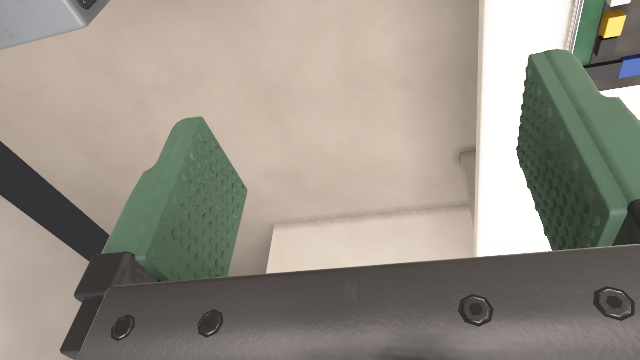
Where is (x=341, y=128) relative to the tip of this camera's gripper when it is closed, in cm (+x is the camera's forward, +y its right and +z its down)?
(147.3, 7.2, -19.1)

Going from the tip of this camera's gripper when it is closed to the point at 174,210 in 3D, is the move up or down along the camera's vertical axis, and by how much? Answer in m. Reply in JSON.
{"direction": "down", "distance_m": 0.023}

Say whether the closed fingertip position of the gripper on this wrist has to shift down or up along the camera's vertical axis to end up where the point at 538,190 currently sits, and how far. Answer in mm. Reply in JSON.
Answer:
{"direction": "down", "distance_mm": 18}

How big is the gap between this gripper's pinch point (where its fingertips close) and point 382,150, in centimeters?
157.3

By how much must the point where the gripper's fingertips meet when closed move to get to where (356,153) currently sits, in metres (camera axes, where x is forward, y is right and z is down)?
(1.573, 0.141, -0.098)

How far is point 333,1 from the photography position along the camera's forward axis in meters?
1.22

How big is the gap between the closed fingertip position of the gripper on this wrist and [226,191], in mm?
49

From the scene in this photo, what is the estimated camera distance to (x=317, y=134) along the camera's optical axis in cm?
163.6

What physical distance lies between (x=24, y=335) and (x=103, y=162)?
1.11 metres

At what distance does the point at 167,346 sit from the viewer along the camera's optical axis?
68mm

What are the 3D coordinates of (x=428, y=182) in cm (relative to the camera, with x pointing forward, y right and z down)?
(181.1, 48.8, 1.1)

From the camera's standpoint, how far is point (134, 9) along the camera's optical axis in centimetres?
128.3

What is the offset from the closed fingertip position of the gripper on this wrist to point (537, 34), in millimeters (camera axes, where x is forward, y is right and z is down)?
(380, 262, -170)

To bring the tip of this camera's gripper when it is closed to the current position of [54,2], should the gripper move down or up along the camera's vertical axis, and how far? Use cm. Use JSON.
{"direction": "up", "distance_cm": 15.3}

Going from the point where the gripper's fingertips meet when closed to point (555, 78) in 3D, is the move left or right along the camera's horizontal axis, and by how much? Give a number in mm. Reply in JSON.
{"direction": "right", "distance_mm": 43}

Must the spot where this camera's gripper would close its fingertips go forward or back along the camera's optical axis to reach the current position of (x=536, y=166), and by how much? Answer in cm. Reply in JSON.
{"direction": "back", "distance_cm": 2.1}

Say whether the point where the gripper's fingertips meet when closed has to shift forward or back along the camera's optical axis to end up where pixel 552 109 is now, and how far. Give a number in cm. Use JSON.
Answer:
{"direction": "back", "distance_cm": 3.7}

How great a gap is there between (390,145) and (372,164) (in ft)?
0.44

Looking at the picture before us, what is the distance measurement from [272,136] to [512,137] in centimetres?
114.3

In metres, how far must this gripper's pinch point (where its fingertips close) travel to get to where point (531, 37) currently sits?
0.49
